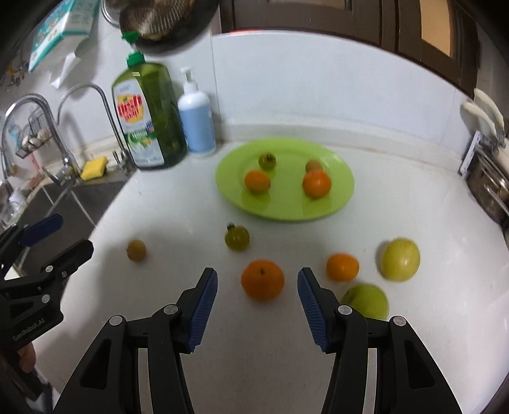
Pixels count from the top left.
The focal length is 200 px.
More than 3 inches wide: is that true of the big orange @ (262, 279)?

No.

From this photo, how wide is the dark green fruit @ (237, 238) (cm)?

Probably around 2.9 centimeters.

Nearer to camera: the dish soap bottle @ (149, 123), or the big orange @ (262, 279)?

The big orange is nearer the lens.

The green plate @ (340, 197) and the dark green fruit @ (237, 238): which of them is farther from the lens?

The green plate sits farther back.

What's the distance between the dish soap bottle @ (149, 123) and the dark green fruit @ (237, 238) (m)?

Best guess: 0.263 meters.

